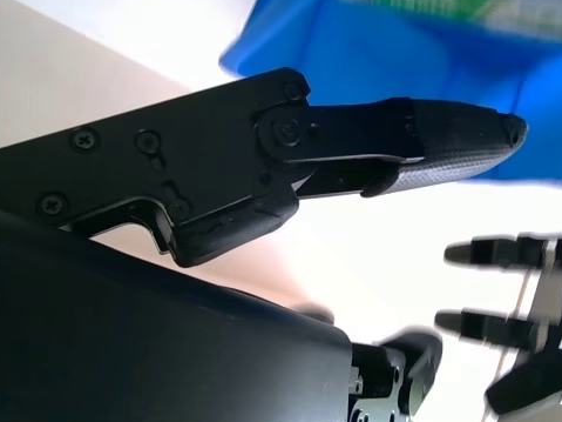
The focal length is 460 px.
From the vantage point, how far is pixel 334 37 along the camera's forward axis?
231 millimetres

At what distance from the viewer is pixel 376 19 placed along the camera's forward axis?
0.774 ft

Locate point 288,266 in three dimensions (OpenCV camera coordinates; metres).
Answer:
(0.014, 0.100, 0.835)

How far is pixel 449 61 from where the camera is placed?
9.72 inches

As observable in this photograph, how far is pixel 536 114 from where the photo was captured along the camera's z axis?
0.227 metres

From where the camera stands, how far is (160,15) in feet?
1.095

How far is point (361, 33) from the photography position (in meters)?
0.235

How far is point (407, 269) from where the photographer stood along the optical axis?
91.7cm

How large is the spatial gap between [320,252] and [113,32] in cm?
55.4

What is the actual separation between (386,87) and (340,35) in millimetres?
36

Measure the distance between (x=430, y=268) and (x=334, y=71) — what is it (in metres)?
0.789

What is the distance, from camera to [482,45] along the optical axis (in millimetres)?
232

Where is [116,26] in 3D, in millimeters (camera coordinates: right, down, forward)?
(-129, -146, 376)

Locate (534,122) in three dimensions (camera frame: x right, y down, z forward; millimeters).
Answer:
(132, -46, 229)

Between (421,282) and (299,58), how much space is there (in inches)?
31.27

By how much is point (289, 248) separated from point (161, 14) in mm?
550

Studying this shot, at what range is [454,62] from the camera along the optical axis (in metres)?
0.246
